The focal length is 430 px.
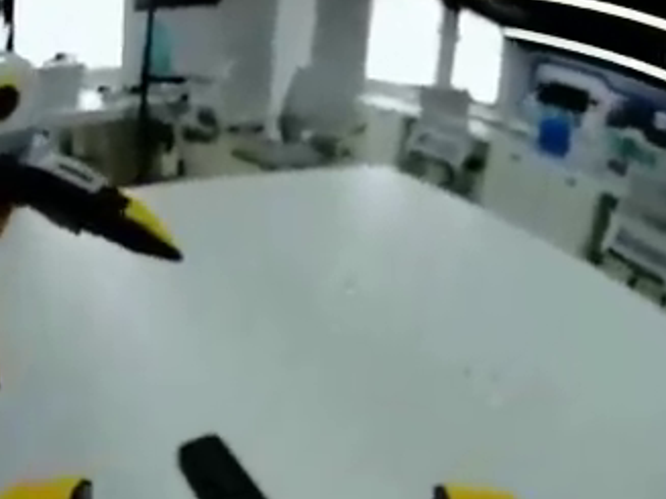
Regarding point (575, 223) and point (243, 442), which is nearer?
point (243, 442)

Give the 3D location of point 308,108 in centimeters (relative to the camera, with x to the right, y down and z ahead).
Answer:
(-13.6, -90.9, 268.7)

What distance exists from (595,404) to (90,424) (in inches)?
21.49

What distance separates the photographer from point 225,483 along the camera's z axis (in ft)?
0.88

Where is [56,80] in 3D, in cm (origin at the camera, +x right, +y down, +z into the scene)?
(-145.4, -96.2, 186.0)

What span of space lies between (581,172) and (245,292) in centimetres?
248.4

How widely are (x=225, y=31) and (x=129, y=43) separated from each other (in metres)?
0.89

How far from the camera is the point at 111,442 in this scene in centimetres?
28.2

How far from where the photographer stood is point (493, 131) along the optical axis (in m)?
2.82

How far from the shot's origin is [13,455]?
0.783 ft

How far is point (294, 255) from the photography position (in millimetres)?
634

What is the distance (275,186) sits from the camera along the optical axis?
3.002 ft

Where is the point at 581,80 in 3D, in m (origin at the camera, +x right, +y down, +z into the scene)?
(2.769, -1.825, 3.874)

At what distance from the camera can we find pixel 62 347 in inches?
14.26

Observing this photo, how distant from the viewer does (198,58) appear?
11.287 feet

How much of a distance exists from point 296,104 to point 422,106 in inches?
38.73

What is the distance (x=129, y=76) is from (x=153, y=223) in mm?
3648

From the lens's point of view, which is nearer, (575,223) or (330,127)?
(575,223)

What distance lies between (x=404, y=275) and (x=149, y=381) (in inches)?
15.80

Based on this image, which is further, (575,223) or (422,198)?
(575,223)

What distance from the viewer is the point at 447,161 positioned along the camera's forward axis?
280.4cm

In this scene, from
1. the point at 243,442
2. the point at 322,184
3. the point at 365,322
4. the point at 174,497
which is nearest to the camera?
the point at 174,497

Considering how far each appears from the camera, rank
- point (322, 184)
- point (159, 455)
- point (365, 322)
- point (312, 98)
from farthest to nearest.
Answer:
point (312, 98), point (322, 184), point (365, 322), point (159, 455)
